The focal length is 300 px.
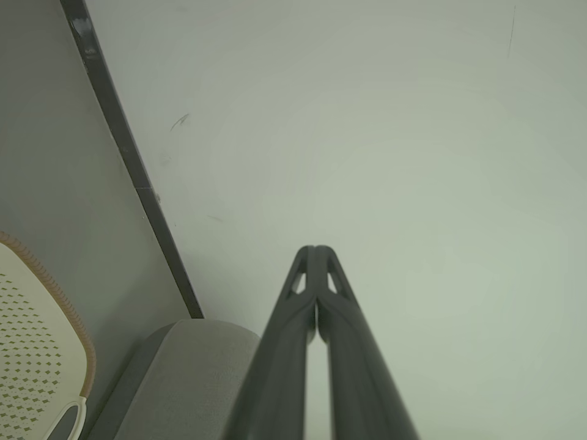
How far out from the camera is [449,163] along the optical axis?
0.438 m

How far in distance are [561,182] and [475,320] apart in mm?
291

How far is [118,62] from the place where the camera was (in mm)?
488

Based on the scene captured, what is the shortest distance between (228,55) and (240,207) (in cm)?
24.0

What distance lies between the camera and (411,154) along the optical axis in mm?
445

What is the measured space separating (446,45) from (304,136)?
0.230 m

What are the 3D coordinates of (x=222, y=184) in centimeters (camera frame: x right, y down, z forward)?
(-12.4, -6.2, 53.7)

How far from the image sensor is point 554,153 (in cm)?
39.9

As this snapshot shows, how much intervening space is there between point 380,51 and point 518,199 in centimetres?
30.9

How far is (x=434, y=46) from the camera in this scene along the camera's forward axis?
1.259 feet

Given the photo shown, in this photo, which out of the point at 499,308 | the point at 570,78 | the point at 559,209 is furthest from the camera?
the point at 499,308

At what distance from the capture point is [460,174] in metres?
0.441

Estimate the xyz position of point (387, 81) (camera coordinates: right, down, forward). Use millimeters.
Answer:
(133, -196, 414)

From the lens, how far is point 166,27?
17.77 inches

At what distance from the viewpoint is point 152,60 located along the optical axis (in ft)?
1.559

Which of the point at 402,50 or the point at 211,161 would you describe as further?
the point at 211,161

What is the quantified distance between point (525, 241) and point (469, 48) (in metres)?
0.317

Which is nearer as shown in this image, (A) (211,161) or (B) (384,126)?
(B) (384,126)

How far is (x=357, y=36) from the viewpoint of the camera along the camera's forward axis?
0.401 m

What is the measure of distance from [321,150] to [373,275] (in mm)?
252

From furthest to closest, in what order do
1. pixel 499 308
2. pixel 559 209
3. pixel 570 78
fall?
pixel 499 308
pixel 559 209
pixel 570 78

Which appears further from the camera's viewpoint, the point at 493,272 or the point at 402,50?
the point at 493,272

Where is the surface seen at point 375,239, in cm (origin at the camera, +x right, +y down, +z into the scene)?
(14.4, 3.3, 51.6)
